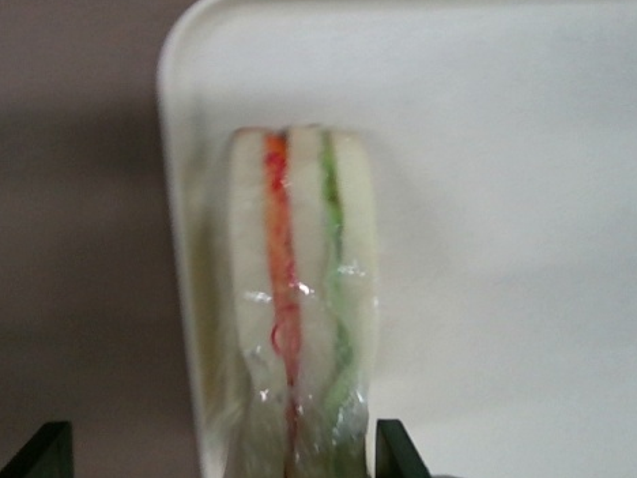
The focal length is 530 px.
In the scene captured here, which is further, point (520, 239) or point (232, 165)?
point (520, 239)

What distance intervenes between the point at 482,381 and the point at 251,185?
160 millimetres

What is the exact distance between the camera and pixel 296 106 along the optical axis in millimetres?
209

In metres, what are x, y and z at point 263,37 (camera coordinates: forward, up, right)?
(0.201, 0.078, -0.022)

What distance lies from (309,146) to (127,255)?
108 millimetres

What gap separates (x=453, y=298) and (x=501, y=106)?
8.4cm

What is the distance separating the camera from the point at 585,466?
10.50 inches

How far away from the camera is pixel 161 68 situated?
200mm

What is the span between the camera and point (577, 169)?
0.225 meters

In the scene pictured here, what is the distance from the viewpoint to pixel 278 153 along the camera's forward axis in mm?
156

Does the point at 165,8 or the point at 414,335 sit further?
the point at 414,335

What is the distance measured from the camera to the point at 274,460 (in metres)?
0.139

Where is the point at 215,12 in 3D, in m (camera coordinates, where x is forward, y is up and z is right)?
(0.198, 0.087, -0.040)

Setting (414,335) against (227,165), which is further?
(414,335)

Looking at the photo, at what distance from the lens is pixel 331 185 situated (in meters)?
0.152

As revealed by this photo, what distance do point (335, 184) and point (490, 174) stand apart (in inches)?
3.85

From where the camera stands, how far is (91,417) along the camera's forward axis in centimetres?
24.3
